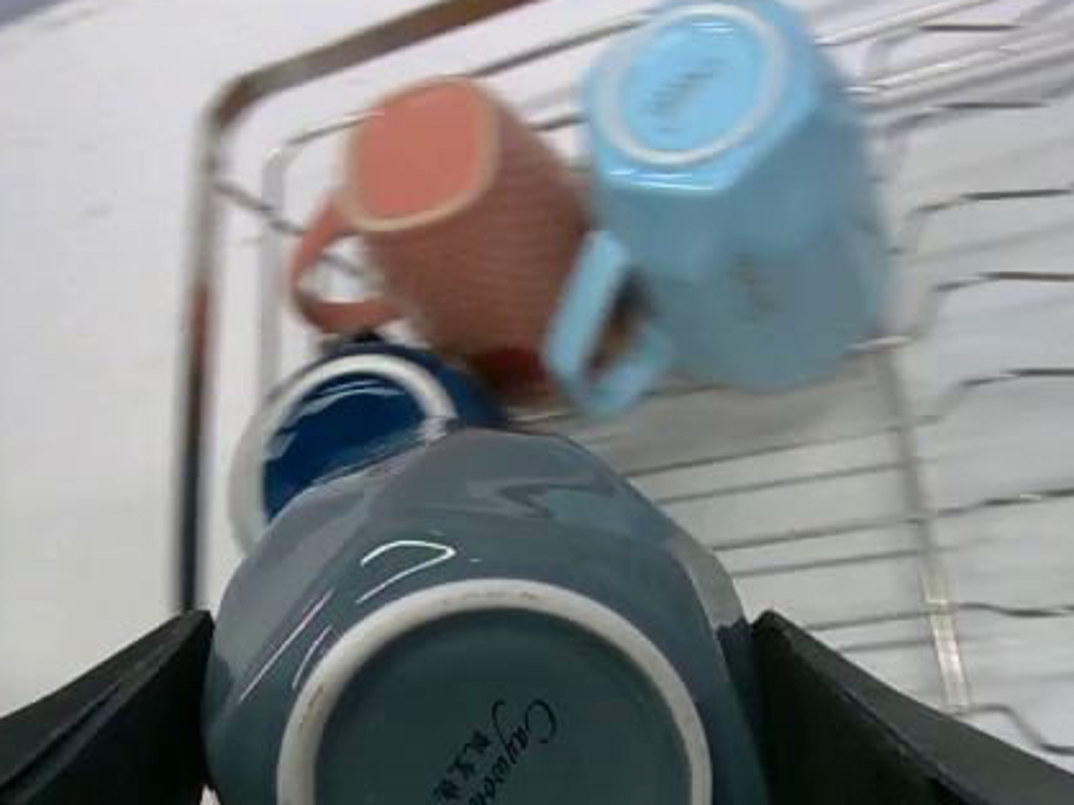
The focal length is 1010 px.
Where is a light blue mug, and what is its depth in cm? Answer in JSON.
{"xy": [742, 234], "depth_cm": 25.4}
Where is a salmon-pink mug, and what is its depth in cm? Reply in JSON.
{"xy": [457, 196], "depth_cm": 27.9}
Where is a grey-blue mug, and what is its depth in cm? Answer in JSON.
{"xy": [485, 772], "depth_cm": 10.6}
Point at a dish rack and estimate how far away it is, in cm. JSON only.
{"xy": [1021, 514], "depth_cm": 32.1}
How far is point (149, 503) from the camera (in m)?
0.458
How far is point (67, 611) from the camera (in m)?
0.458
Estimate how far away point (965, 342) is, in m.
0.343
